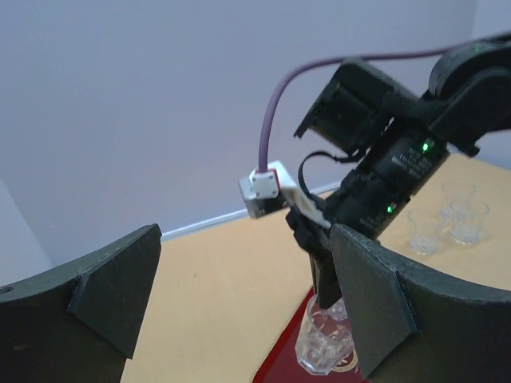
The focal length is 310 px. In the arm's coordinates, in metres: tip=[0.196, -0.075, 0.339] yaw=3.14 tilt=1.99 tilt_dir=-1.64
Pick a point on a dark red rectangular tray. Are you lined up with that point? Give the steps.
Dark red rectangular tray: pixel (281, 367)
Where the gripper would land if it went straight down: below the picture
Error right in the picture ≈ -0.007 m
Error up in the picture ≈ 0.150 m
Picture right, in the arm's axes = (cos(yaw), sin(yaw)) = (cos(3.14), sin(3.14)) = (-1.000, 0.002)
Picture up, in the arm's axes = (-sin(yaw), cos(yaw)) = (-0.002, -1.000)
Move = error right × picture right + error up × picture up = -0.007 × (-1.000, 0.002) + 0.150 × (-0.002, -1.000) = (0.007, -0.150) m
New position = tip + move = (0.196, -0.075) + (0.007, -0.150) = (0.203, -0.225) m
Length of the move = √(0.007² + (-0.150)²) = 0.150 m
Lined up (within 0.02 m)? 0.150 ≥ 0.02, so no
